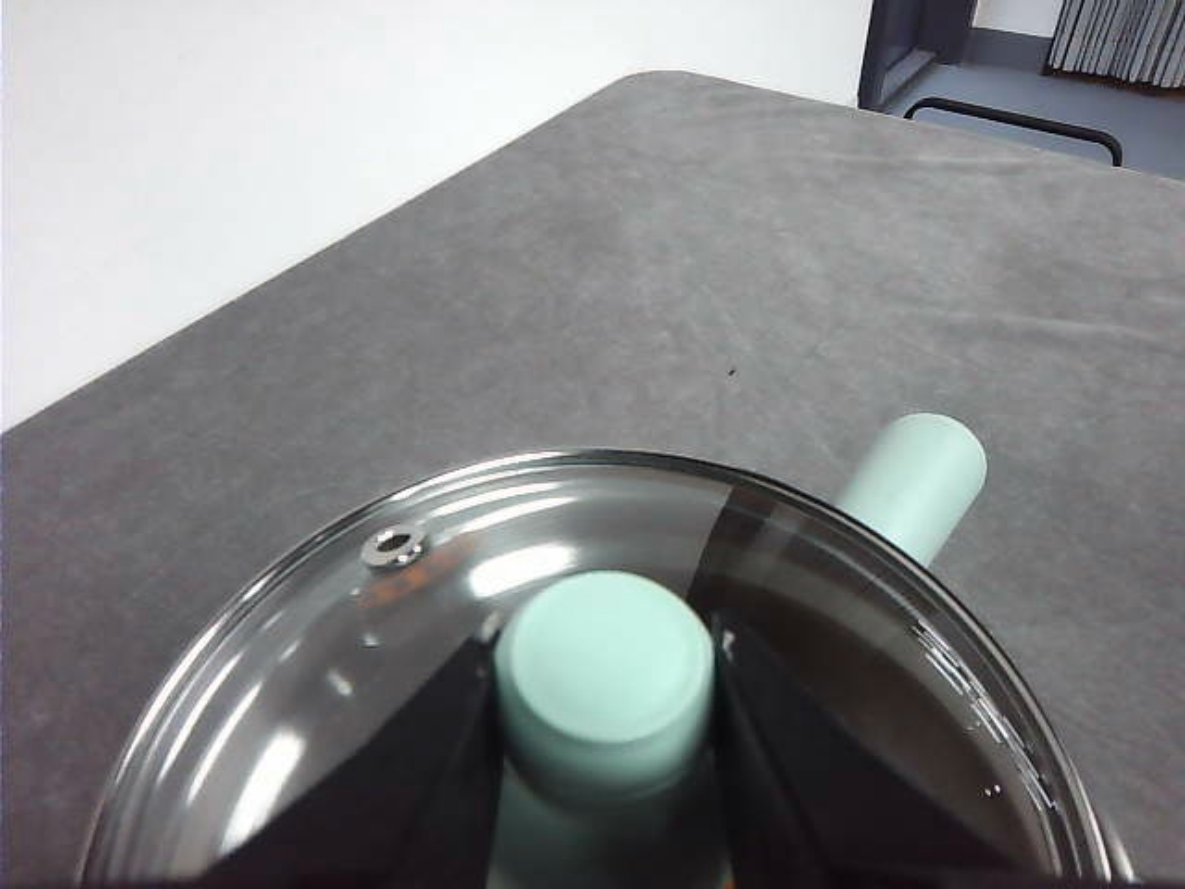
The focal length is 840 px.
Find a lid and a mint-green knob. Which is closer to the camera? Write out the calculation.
Lid: at (339, 630), depth ≈ 17.2 cm
Mint-green knob: at (602, 662), depth ≈ 11.0 cm
Compare the depths: 11.0 < 17.2
Answer: mint-green knob
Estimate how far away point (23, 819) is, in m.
0.28
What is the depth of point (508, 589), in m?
0.19
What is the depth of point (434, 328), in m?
0.49
